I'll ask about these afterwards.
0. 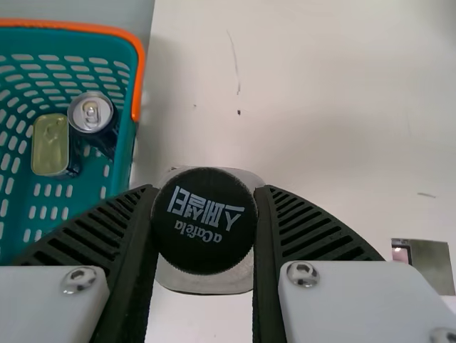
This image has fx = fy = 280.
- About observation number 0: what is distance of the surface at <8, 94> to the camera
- Approximately 41.5cm
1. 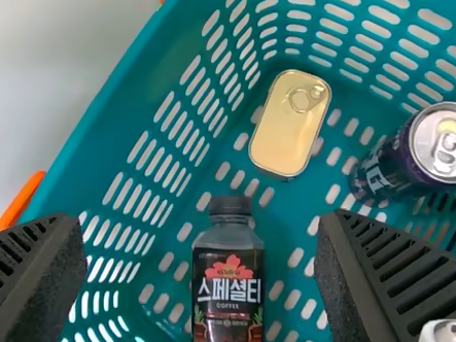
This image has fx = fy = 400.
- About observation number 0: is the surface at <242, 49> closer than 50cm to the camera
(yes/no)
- Yes
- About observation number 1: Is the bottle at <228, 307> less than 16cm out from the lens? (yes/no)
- No
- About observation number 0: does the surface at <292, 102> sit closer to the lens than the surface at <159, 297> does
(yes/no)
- No
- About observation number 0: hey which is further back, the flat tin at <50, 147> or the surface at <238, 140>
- The flat tin at <50, 147>
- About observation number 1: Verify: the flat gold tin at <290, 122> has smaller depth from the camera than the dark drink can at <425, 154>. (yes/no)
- No
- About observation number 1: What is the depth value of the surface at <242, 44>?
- Approximately 34.9cm
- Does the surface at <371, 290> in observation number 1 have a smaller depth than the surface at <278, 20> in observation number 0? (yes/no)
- Yes
